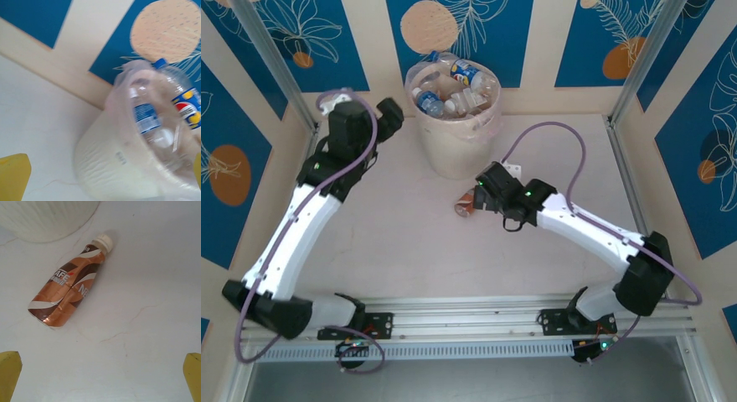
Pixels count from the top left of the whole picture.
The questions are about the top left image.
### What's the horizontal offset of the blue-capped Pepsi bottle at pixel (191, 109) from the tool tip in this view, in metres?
0.167 metres right

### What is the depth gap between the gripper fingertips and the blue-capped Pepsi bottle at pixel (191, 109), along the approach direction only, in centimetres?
23.1 centimetres

